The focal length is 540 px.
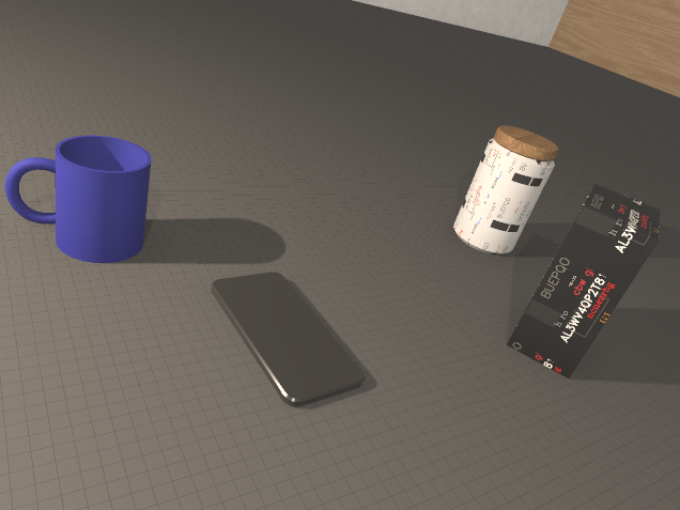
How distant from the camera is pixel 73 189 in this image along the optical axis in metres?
0.434

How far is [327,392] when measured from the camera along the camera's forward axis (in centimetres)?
40.0

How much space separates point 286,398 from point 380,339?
12.6cm

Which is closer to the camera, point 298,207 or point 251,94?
point 298,207

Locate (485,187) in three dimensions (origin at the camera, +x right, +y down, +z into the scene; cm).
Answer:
(18.0, -8.3, 66.4)

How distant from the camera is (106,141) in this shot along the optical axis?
1.587ft

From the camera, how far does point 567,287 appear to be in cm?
48.0

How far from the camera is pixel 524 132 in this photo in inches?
26.64

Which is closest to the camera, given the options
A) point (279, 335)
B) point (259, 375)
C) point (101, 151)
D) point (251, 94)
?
point (259, 375)

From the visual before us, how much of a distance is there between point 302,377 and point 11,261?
0.260m

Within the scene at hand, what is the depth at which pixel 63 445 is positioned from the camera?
1.039 feet

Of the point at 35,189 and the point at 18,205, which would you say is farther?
the point at 35,189

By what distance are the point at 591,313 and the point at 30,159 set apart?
0.494 meters

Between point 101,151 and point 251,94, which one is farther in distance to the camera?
point 251,94

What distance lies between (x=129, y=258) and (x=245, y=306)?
12.0 cm

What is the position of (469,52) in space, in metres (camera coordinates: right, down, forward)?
(0.611, -0.951, 2.525)

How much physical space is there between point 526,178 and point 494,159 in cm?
4.4

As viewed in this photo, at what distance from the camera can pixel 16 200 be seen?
448mm

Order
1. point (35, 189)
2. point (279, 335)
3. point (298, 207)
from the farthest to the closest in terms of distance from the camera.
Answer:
point (298, 207) → point (35, 189) → point (279, 335)

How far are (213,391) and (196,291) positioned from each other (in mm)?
118

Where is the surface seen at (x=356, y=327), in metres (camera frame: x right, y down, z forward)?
(0.015, 0.066, 0.489)

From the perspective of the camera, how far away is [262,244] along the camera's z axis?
569mm

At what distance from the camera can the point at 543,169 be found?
637 millimetres
